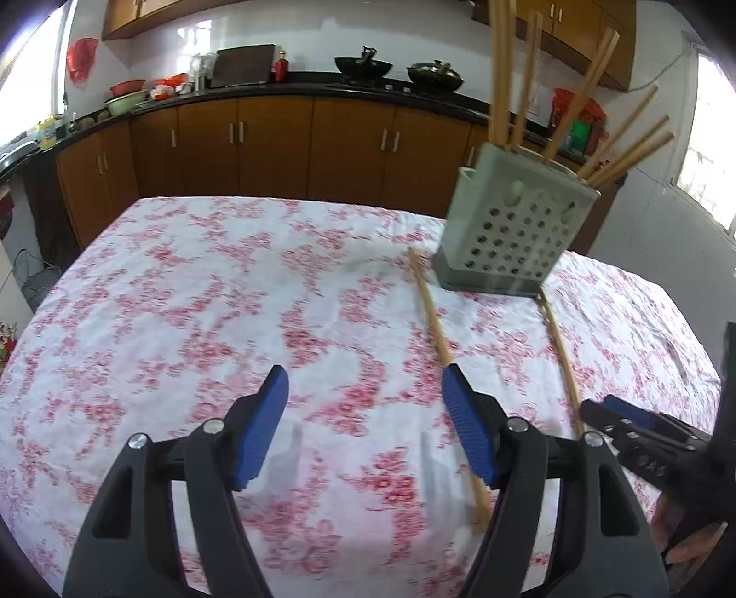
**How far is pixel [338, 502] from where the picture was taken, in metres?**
0.12 metres

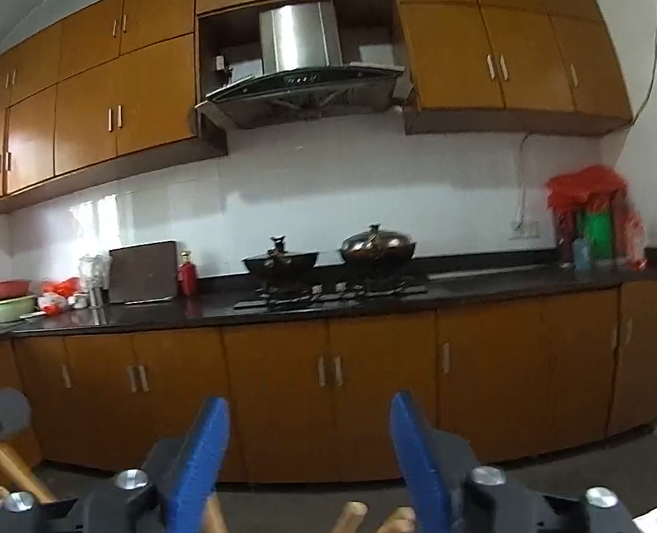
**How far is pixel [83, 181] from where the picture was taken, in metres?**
1.77 metres

